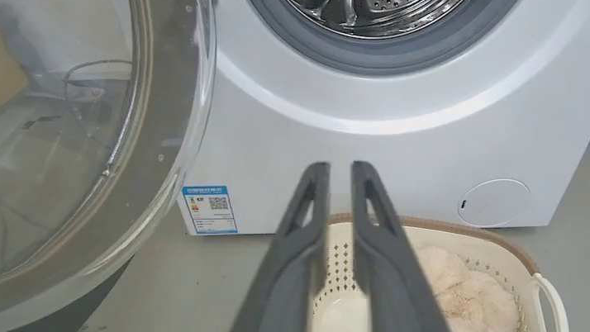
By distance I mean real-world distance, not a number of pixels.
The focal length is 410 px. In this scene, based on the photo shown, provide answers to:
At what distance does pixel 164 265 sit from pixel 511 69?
607 mm

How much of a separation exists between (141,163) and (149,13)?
127 mm

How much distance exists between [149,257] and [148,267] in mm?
18

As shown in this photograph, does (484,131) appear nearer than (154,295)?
Yes

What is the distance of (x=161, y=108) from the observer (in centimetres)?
36.7

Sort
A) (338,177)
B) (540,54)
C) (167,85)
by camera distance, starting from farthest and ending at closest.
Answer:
(338,177) → (540,54) → (167,85)

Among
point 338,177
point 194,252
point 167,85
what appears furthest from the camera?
point 194,252

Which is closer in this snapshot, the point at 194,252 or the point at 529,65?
the point at 529,65

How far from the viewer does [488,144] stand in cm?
53.7

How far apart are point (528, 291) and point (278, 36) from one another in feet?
1.390

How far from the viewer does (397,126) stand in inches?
21.13

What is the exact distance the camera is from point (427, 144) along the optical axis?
1.787ft

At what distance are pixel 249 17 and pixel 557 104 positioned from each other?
40.5 centimetres

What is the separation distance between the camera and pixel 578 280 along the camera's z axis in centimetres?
59.2

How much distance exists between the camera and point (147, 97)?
36.5 centimetres

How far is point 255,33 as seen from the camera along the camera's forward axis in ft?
1.587

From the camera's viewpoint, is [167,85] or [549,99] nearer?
[167,85]

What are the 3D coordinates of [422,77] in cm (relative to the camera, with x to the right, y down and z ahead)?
(16.2, -11.4, 49.9)

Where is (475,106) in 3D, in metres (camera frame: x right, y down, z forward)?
(0.235, -0.077, 0.504)

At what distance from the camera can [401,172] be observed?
0.581 metres

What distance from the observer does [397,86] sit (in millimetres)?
510

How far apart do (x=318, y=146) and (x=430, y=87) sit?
0.561 feet

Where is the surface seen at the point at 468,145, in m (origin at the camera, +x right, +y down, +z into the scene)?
(0.242, -0.028, 0.541)
